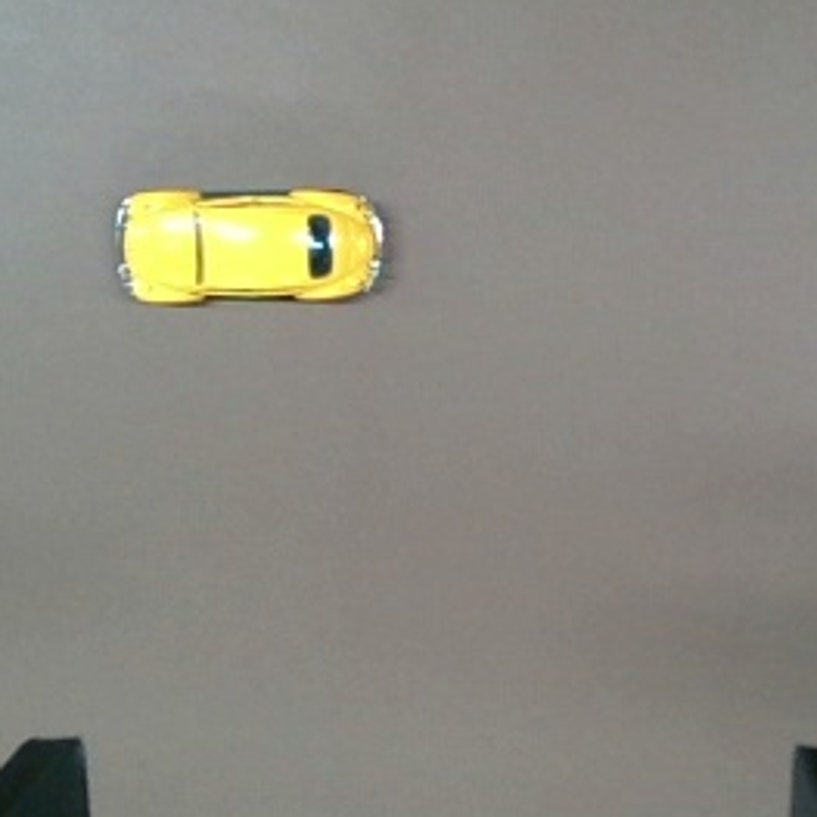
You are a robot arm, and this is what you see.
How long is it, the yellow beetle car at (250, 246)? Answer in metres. ~0.110 m
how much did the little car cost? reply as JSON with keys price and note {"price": null, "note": "can't tell the price from a photo"}
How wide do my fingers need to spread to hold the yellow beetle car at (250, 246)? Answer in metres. ~0.043 m
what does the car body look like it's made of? Glossy painted metal or plastic
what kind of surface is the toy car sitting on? It's on a plain, flat grey-brown surface with nothing else on it.
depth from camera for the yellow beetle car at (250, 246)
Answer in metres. ~0.491 m
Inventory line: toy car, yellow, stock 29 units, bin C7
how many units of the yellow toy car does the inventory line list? The inventory line lists 29 units in stock.
